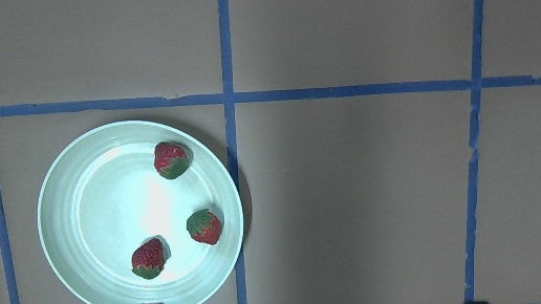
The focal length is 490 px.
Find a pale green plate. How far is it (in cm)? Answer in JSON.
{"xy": [106, 201], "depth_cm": 48.1}
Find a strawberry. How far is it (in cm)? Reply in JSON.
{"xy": [203, 225], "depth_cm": 46.2}
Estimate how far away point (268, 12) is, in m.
0.453
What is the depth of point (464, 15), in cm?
45.5
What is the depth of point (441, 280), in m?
0.509
